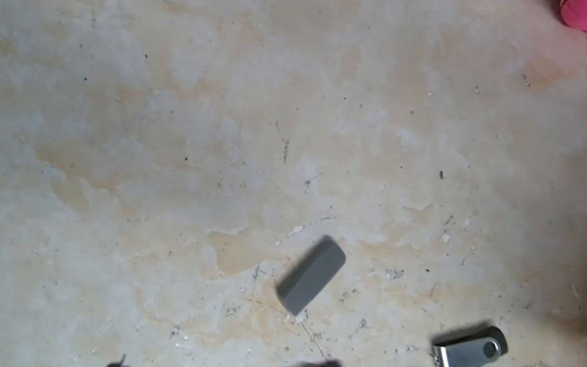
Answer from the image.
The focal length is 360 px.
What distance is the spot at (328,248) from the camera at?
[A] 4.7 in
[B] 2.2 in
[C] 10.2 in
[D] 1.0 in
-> [C]
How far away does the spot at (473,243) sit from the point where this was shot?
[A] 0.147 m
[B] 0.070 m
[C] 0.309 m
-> [C]
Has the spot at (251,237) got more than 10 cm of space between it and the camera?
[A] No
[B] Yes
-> [B]
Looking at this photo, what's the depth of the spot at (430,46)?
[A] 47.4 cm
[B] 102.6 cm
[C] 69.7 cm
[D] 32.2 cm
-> [D]
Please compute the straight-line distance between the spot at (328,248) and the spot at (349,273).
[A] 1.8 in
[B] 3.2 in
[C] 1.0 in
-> [C]
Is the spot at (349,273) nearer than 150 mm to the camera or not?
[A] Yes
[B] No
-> [B]
